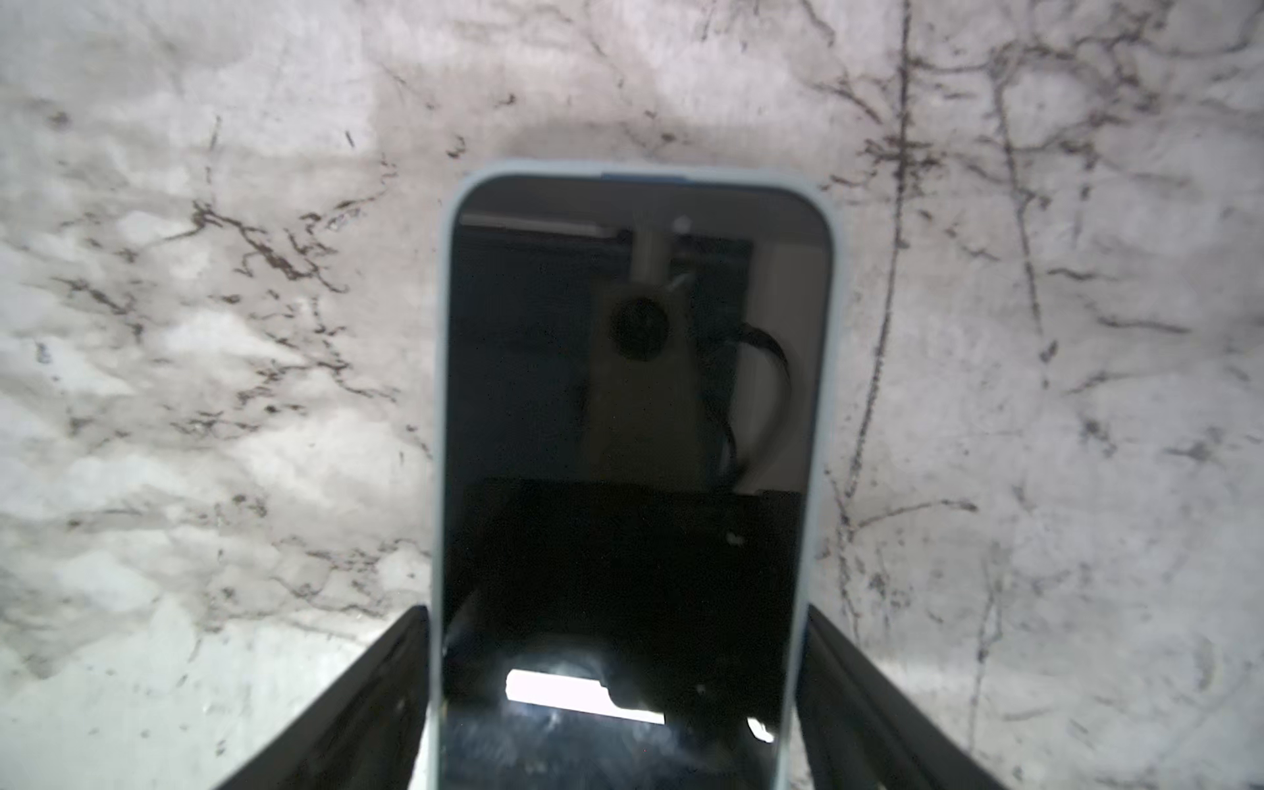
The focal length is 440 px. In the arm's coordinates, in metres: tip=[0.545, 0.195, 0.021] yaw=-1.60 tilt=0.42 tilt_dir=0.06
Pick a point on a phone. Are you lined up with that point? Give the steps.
Phone: pixel (678, 580)
Where the gripper would land: (608, 632)
Gap right in the image: about 0.014 m
Gap up in the image: about 0.014 m
Image right, in the arm's axes = (cos(yaw), sin(yaw)) = (cos(-1.60), sin(-1.60)) = (-0.029, -1.000)
Image up, in the arm's axes = (-sin(yaw), cos(yaw)) = (1.000, -0.029)
Move = gap right * image right + gap up * image up = 0.014 * (-0.029, -1.000) + 0.014 * (1.000, -0.029) = (0.014, -0.014) m
New position = tip + move = (0.545, 0.195) + (0.014, -0.014) = (0.559, 0.181) m
Length of the move = sqrt(0.014^2 + (-0.014)^2) = 0.01980 m
Lined up (within 0.02 m)? 0.01980 < 0.02, so yes
